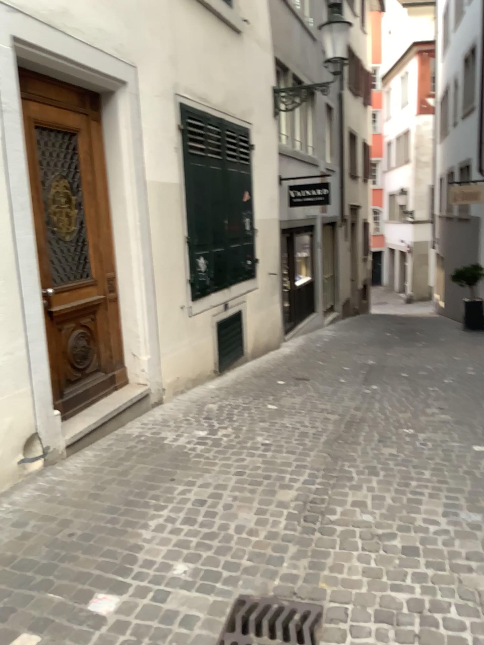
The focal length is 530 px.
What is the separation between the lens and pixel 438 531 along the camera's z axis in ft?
8.79

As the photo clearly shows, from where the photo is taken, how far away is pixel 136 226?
185 inches

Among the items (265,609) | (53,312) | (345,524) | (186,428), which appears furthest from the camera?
(186,428)

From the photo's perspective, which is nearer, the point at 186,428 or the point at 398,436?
the point at 398,436

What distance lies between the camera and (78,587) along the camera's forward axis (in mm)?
2377

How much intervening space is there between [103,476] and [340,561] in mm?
1679

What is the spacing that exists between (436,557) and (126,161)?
12.4 feet

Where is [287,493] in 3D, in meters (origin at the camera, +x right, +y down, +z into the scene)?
(0.27, 1.04, 3.19)

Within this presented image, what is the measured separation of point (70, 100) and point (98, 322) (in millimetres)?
1787

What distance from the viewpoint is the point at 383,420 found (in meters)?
4.49

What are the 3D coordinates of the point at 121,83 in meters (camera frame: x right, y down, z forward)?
(-1.01, -1.96, 4.40)

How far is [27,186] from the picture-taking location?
3.36 m

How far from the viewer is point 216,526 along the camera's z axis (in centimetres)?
285

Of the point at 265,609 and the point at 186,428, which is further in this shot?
the point at 186,428

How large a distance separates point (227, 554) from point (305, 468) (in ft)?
3.53

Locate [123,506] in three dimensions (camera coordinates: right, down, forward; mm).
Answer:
(-690, 1074, 3074)

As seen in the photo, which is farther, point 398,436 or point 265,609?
point 398,436

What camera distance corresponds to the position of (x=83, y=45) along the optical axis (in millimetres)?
3867

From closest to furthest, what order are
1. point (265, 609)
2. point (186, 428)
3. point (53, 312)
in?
point (265, 609) < point (53, 312) < point (186, 428)

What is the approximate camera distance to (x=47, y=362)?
3920 millimetres

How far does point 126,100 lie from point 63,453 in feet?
9.64

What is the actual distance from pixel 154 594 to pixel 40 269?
92.5 inches

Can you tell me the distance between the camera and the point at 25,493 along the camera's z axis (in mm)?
3217
